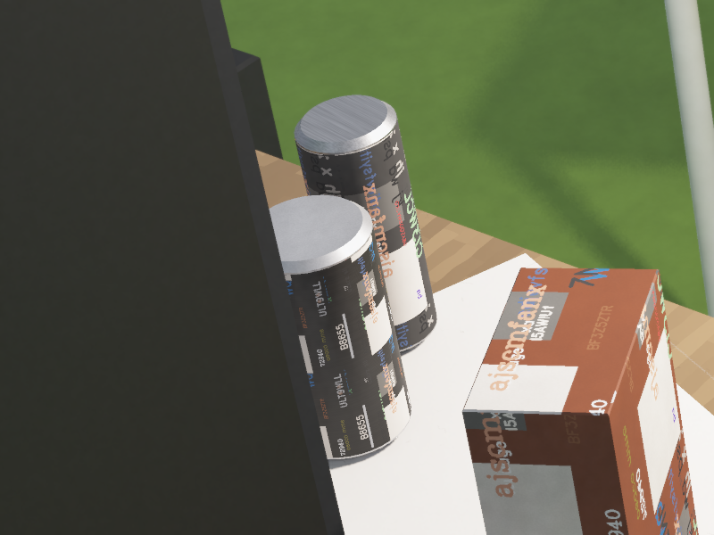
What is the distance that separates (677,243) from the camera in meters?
3.024

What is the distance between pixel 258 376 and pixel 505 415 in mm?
108

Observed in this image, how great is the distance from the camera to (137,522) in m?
1.199

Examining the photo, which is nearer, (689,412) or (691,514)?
(691,514)

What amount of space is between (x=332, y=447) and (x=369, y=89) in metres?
1.933

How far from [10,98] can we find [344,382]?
0.412 m

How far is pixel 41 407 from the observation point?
114.5 centimetres

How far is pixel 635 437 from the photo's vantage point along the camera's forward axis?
4.182 ft

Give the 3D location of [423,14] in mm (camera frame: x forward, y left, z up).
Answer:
(3521, -79, 299)

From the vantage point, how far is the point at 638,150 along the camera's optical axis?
3185 millimetres

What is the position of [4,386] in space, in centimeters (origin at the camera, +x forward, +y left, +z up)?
(113.0, 13.4, -4.5)

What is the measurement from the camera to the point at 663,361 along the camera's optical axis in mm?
1322

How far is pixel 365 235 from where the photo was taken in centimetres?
144.1

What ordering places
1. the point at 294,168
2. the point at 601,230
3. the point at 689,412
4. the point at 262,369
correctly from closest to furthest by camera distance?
the point at 262,369
the point at 689,412
the point at 294,168
the point at 601,230

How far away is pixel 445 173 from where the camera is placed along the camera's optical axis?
321.7 centimetres

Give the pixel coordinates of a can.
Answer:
(343, 323)

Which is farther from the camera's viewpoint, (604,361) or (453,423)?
(453,423)

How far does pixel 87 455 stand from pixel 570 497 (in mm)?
218
